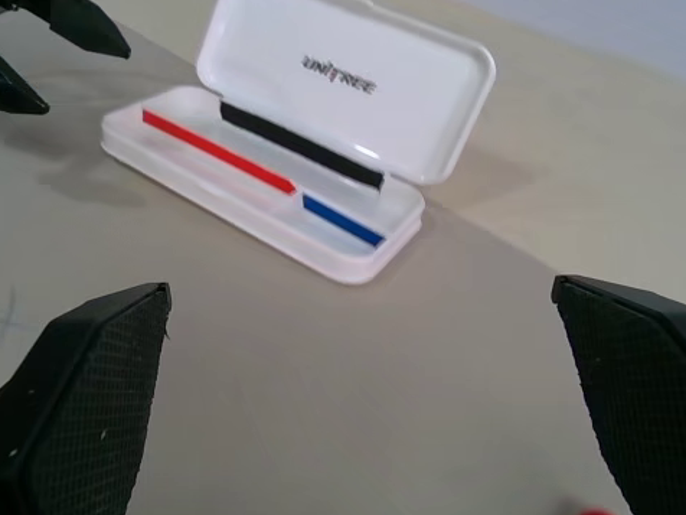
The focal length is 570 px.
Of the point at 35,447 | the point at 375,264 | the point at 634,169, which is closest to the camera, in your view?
the point at 35,447

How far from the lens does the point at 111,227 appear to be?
31.5 cm

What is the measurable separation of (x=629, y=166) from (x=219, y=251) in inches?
12.51

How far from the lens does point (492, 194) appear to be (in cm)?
38.9

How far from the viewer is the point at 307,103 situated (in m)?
0.38

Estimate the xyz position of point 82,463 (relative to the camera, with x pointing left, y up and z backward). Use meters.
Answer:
(0.030, -0.024, -0.065)

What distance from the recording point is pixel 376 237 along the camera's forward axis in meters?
0.32

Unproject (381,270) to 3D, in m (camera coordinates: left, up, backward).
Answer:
(-0.021, -0.007, -0.317)

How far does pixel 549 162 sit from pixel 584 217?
0.226 feet

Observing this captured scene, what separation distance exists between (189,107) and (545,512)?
334 millimetres

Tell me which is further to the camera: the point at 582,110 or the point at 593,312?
the point at 582,110

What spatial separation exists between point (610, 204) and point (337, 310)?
0.726 feet

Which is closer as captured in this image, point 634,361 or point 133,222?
point 634,361

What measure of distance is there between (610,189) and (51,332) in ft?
1.35

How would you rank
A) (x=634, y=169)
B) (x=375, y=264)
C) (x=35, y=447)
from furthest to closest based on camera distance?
(x=634, y=169) → (x=375, y=264) → (x=35, y=447)

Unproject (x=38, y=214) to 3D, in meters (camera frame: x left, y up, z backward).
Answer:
(0.172, 0.024, -0.313)

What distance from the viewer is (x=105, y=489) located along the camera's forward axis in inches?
2.79

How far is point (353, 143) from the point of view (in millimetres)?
366

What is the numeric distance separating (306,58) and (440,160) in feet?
0.39

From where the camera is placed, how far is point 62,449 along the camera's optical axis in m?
0.06

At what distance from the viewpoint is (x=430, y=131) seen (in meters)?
0.34

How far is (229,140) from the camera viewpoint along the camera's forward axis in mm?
390

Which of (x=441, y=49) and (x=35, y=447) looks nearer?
(x=35, y=447)
